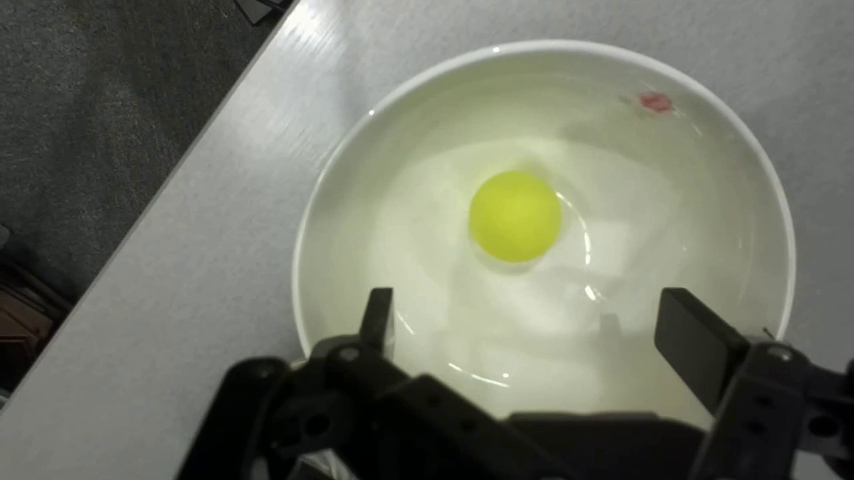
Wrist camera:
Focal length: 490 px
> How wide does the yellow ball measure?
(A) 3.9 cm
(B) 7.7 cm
(A) 3.9 cm
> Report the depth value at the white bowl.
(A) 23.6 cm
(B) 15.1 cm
(B) 15.1 cm
